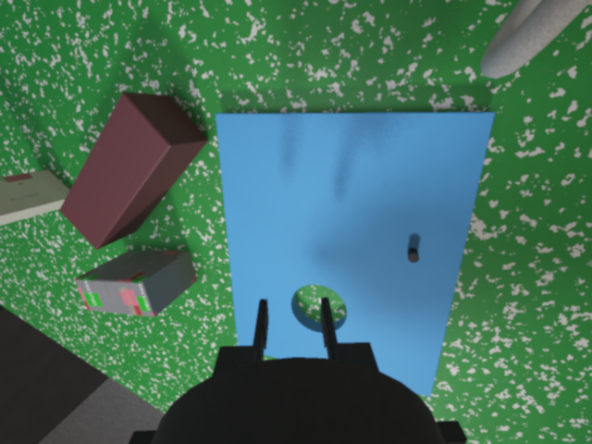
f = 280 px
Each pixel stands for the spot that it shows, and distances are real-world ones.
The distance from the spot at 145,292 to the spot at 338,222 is 135mm.
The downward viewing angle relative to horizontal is 63°.
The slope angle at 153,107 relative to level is 90°.
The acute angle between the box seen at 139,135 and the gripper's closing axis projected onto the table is 43°.
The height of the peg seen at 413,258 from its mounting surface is 7mm.
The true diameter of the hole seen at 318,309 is 40mm.
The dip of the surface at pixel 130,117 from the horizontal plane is 0°.
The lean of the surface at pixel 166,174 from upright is 0°.
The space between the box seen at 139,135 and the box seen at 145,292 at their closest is 17mm.
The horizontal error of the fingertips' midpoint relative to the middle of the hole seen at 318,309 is 35mm.
